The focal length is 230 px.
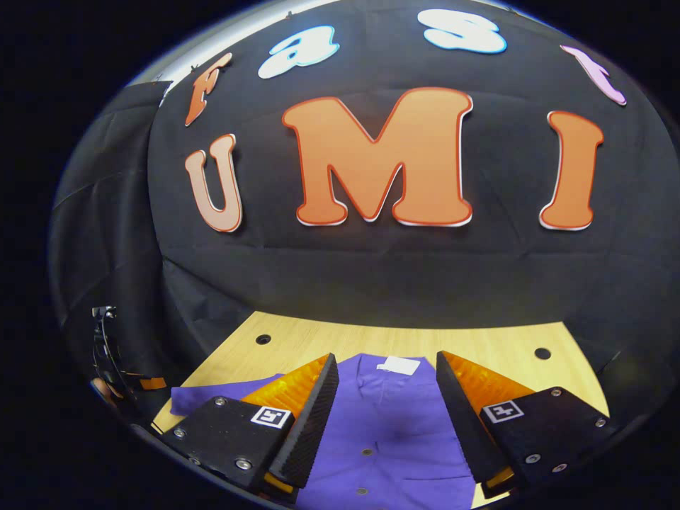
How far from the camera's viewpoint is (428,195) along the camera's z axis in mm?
377

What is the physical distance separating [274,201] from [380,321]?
1.555 ft

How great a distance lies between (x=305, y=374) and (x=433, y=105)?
439 mm

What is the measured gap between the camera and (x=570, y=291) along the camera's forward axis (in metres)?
0.368

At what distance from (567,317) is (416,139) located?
2.410 feet

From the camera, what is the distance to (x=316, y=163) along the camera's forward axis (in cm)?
41.6

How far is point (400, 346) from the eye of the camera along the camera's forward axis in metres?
0.565

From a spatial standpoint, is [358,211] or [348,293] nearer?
[358,211]

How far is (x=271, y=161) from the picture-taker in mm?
449

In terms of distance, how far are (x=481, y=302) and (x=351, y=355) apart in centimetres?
38.0

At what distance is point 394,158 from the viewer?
360mm

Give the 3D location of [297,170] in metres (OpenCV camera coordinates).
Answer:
(-0.093, -0.197, 0.440)

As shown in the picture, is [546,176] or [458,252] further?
[458,252]

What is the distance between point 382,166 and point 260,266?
1.517 ft

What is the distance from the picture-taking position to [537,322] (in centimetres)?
47.4

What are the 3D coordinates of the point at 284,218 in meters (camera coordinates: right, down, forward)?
(-0.132, -0.096, 0.519)

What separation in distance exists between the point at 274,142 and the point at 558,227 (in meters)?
0.637

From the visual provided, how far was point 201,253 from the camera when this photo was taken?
2.305 ft

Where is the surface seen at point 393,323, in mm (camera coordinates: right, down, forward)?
(154, 231, 636)

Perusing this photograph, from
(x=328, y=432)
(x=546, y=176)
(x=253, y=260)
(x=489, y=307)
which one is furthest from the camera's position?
(x=253, y=260)

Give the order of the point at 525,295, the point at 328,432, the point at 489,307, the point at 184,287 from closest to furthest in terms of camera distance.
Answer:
the point at 328,432 → the point at 525,295 → the point at 489,307 → the point at 184,287

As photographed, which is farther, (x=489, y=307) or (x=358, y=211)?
(x=489, y=307)

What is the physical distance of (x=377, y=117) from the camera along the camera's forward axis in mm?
331
